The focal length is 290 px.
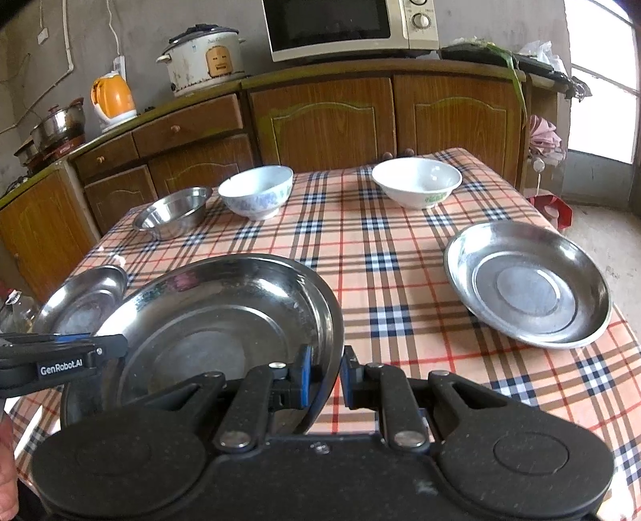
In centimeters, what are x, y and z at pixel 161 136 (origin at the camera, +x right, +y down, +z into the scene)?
(-47.0, -42.7, 71.5)

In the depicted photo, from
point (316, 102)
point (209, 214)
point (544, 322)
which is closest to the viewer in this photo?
point (544, 322)

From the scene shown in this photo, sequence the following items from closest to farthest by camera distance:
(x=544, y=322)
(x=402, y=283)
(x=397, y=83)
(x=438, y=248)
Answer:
1. (x=544, y=322)
2. (x=402, y=283)
3. (x=438, y=248)
4. (x=397, y=83)

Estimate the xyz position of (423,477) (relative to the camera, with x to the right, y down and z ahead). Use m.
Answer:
(0.019, 0.035, 0.043)

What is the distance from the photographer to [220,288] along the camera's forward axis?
223 millimetres

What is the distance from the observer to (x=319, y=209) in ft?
1.616

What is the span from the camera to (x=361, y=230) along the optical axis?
427mm

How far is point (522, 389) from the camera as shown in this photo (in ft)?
0.655

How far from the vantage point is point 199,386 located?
79 mm

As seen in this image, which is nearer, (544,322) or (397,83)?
(544,322)

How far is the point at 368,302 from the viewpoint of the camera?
310 millimetres

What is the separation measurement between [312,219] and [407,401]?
421 mm

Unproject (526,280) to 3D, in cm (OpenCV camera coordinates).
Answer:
(24.1, -0.1, 29.2)

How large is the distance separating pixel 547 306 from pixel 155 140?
0.983m

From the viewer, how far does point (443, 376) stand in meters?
0.083

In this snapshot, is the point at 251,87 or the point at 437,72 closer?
the point at 437,72

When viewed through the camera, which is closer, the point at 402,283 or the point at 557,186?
the point at 402,283

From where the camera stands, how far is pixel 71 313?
1.215 feet

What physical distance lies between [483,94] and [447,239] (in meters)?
0.527

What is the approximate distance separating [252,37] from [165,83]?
45.6cm

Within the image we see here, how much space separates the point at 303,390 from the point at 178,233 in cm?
48.1

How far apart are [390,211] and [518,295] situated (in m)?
0.250

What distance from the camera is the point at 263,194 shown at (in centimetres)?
42.7
